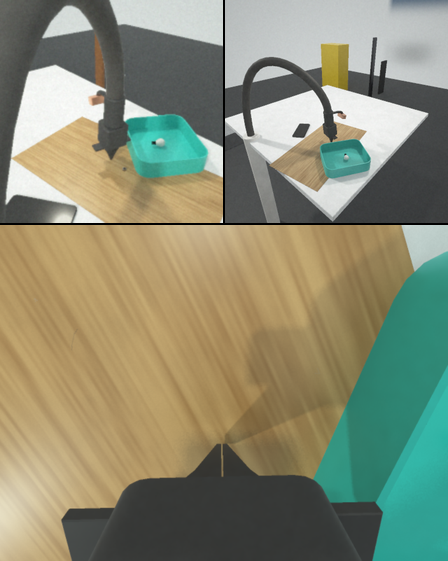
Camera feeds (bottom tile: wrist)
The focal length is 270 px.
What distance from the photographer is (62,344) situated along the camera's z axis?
140 millimetres

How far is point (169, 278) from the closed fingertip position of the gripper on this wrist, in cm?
9.1

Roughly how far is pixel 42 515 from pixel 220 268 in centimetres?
17.4

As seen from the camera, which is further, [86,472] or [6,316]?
[86,472]

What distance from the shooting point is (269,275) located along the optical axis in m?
0.134

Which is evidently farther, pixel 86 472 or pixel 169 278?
pixel 86 472

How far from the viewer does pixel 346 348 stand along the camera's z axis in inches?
5.64

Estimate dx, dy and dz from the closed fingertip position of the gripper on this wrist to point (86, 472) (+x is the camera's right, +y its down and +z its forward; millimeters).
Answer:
(-78, 16, 6)

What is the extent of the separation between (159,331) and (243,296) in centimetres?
4.6

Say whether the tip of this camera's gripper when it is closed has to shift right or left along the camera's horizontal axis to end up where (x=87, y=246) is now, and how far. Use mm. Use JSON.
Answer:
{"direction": "left", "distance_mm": 63}

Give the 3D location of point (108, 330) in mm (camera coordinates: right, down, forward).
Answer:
(-58, -32, 139)

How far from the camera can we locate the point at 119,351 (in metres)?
0.142

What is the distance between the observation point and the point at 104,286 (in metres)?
0.134

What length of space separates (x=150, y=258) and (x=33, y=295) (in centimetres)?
6.0

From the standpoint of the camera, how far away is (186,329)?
0.458ft

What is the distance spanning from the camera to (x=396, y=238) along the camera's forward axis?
0.429ft

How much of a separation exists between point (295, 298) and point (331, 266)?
0.022m

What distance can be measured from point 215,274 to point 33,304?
90 mm

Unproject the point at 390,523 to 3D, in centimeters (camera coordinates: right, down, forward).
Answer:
(10.1, 8.0, 16.7)

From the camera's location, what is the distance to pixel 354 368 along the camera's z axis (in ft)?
0.479

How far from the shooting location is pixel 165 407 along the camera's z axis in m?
0.150

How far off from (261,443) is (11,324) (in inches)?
5.64

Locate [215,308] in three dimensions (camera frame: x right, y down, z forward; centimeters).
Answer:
(-0.4, -4.2, 13.7)
